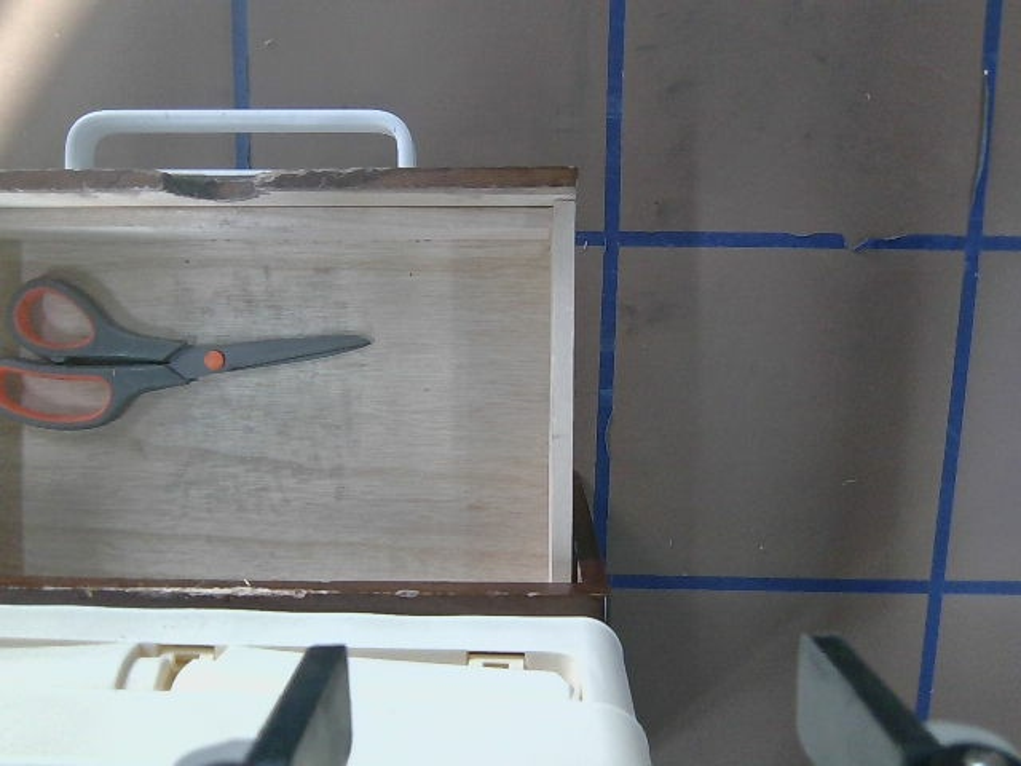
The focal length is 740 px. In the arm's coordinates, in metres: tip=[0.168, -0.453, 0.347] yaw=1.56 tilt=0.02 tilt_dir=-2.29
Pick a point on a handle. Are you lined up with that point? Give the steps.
Handle: at (58, 398)
Going straight down, the gripper lands at: (551, 473)
Offset right in the picture ≈ -0.252 m
Offset up in the picture ≈ 0.038 m
Picture right, in the arm's axes = (cos(yaw), sin(yaw)) = (cos(1.56), sin(1.56)) = (0.011, 1.000)
Picture up, in the arm's axes = (-sin(yaw), cos(yaw)) = (-1.000, 0.011)
Move = offset right × picture right + offset up × picture up = -0.252 × (0.011, 1.000) + 0.038 × (-1.000, 0.011) = (-0.041, -0.252) m
New position = tip + move = (0.168, -0.453) + (-0.041, -0.252) = (0.127, -0.705) m
Length of the move = √((-0.041)² + (-0.252)²) = 0.255 m
Lined up (within 0.02 m)? 0.255 ≥ 0.02, so no
